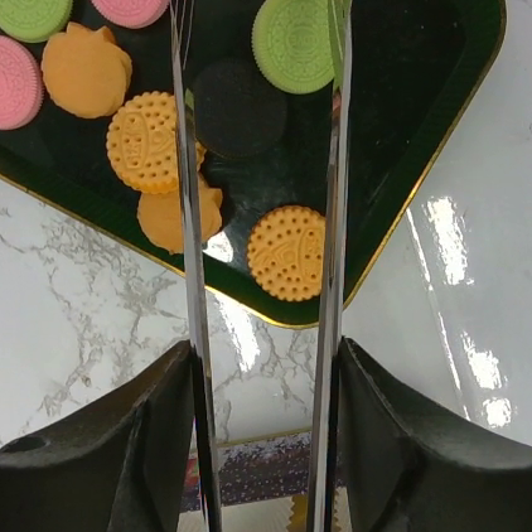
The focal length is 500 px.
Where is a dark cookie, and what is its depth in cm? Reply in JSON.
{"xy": [238, 106], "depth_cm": 22.3}
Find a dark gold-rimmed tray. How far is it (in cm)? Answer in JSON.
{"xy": [426, 135], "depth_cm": 23.0}
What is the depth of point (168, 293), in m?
0.274
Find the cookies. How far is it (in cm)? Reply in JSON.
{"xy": [285, 252], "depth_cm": 24.6}
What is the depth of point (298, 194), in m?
0.250
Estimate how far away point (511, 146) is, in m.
0.238
